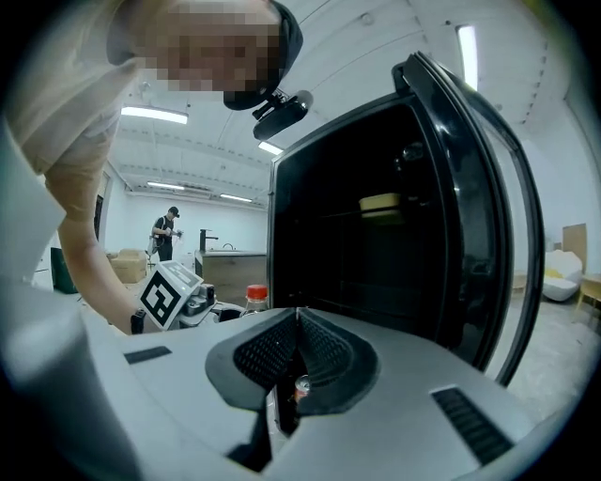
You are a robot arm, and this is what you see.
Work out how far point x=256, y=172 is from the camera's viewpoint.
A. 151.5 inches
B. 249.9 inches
A.
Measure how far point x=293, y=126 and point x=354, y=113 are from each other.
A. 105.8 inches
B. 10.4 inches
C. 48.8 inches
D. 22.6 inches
A.
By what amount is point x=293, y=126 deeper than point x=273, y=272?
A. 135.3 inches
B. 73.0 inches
B.
